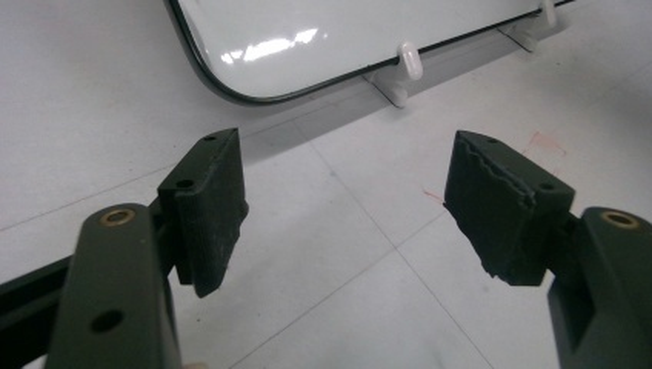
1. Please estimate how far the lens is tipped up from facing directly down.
35 deg
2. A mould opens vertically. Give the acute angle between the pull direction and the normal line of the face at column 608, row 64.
0 deg
